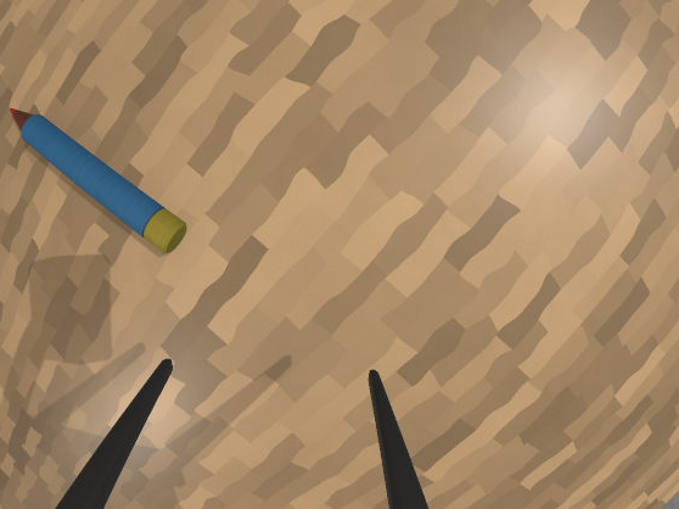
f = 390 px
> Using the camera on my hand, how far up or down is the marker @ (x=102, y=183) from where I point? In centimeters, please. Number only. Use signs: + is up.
5.1
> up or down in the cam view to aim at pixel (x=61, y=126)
up
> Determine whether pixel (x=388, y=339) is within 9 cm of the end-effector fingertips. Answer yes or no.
yes
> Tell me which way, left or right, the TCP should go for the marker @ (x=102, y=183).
left
